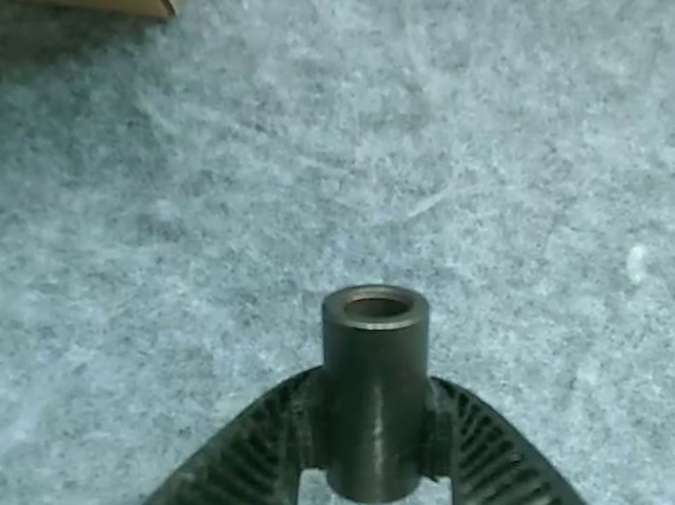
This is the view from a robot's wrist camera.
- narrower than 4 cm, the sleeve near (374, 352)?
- yes
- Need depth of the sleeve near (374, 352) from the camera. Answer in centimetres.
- 10.4 cm
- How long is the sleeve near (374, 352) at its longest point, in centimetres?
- 3.8 cm
